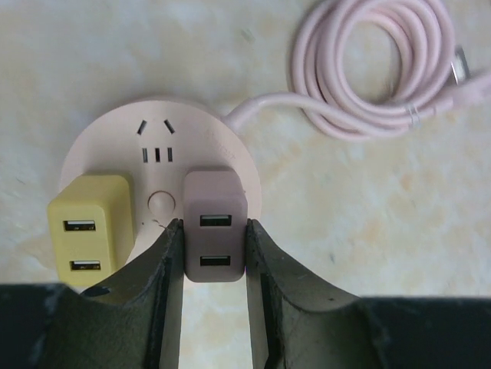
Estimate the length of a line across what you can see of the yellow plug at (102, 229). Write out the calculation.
Physical size: about 3.7 cm
Opposite edges: (51, 232), (133, 228)
Size in the image = sqrt((133 - 51)^2 + (232 - 228)^2) = 82 px
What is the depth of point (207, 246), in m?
0.133
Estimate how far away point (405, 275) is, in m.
0.282
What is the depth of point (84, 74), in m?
0.187
